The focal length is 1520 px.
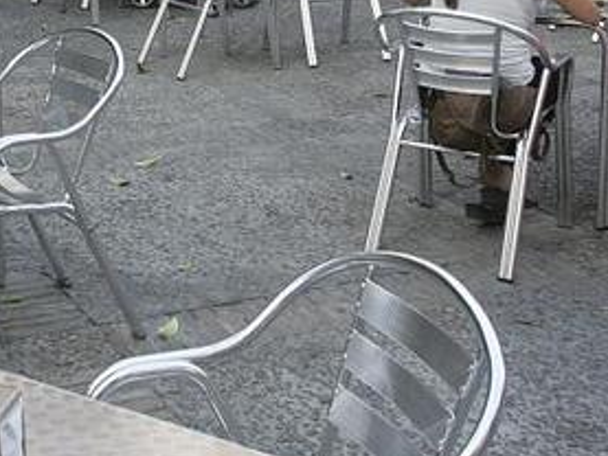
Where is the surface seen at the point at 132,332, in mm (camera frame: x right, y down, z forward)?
(-503, 306, 4462)

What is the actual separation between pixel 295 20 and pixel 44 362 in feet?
19.5

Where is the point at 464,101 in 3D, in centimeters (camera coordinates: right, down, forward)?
(54, -43, 514)

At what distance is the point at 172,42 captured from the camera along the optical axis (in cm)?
932

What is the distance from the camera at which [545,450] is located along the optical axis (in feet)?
12.3

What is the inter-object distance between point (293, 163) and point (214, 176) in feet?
1.28

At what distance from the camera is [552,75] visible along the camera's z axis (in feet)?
16.8

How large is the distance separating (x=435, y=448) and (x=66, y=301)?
2632mm

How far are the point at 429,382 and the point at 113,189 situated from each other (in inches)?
142

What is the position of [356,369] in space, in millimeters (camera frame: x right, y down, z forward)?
(88, 235, 2539)

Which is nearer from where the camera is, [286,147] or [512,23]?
[512,23]

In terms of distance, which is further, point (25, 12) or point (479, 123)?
point (25, 12)

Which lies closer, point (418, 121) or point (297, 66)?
point (418, 121)

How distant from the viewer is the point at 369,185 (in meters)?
6.09

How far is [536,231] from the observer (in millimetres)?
5464

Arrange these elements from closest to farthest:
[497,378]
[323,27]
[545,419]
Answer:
[497,378] → [545,419] → [323,27]

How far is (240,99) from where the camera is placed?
7698 mm

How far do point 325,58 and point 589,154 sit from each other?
2.54 m

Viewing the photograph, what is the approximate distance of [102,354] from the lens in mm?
4358

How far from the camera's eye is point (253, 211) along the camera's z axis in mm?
5758

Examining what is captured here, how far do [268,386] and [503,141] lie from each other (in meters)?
1.51

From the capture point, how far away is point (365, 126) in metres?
7.10

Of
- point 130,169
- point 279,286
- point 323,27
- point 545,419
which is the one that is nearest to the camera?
point 545,419
